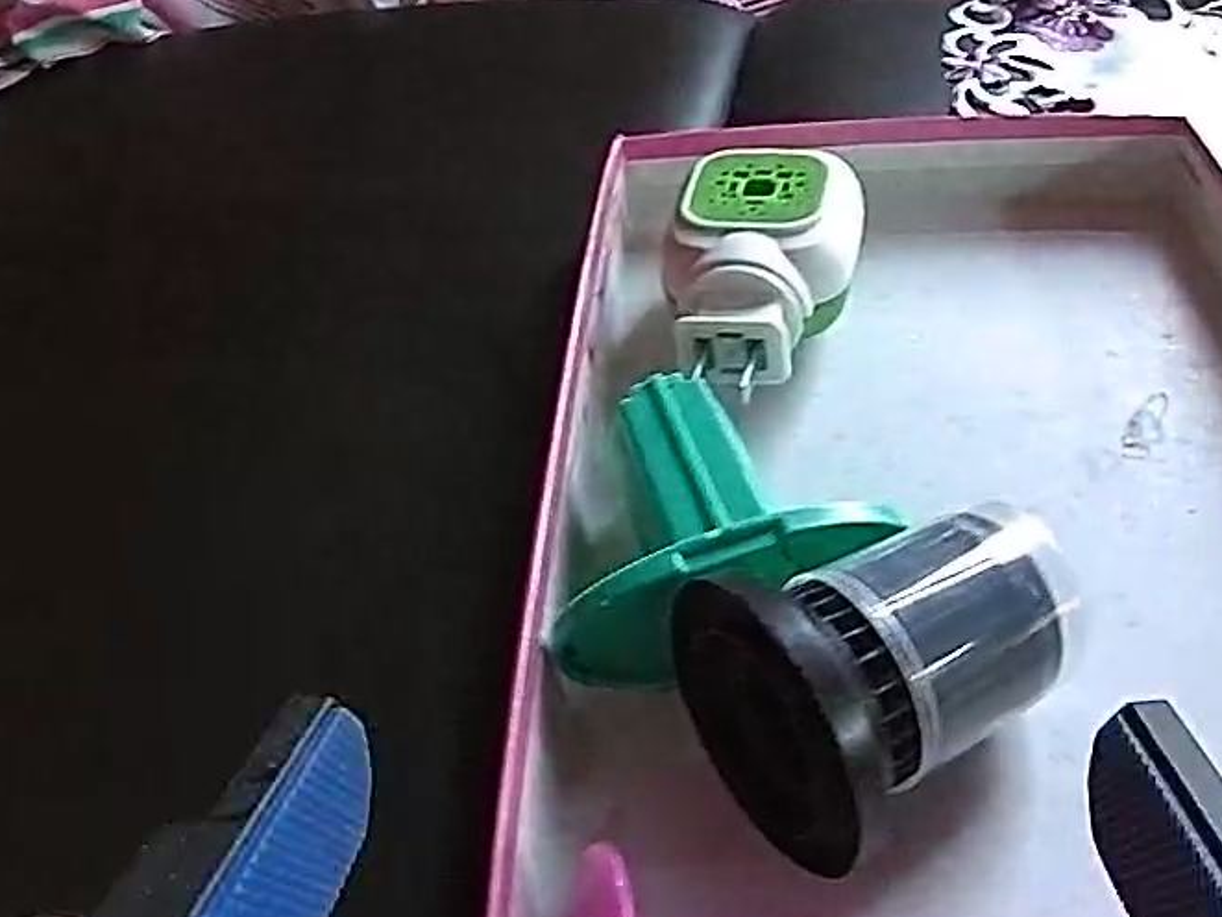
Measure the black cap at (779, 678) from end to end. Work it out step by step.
Real size ≈ 5.0 cm
Endpoints: (716, 580), (878, 830)
Size in pixels = √((878 - 716)² + (830 - 580)²) = 298 px
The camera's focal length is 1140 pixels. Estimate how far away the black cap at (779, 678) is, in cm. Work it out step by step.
Depth = focal length × real size / size in pixels = 1140 × 5.0 / 298 = 19.1 cm
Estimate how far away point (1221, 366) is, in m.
0.298
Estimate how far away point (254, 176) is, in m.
0.431
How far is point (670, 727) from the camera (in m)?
0.231
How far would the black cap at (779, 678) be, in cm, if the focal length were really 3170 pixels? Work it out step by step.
Depth = focal length × real size / size in pixels = 3170 × 5.0 / 298 = 53.2 cm
